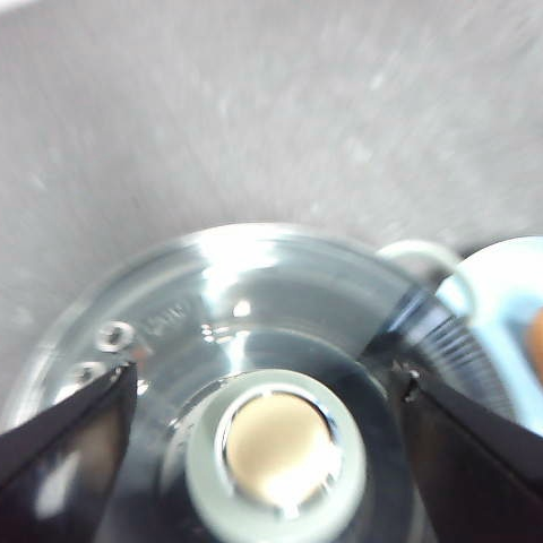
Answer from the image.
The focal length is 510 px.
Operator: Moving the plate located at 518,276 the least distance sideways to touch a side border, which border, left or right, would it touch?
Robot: Right
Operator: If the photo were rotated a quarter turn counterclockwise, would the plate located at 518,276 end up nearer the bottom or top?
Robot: Top
